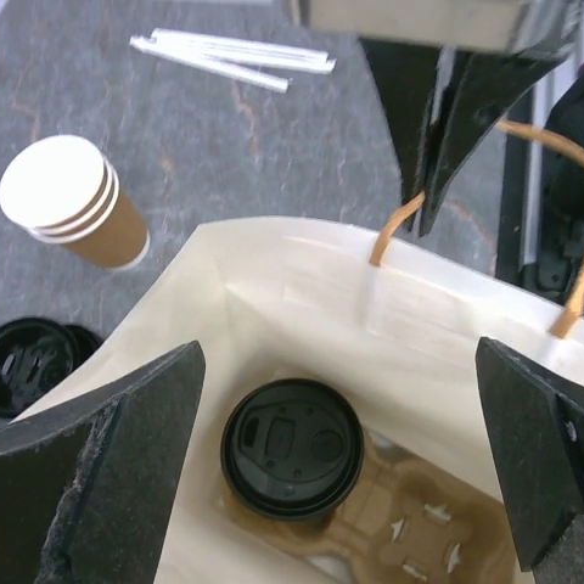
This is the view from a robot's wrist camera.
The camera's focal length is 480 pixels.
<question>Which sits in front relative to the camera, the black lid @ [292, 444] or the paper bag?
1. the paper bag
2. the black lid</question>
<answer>1. the paper bag</answer>
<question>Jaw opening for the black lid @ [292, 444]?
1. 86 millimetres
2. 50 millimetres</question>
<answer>1. 86 millimetres</answer>
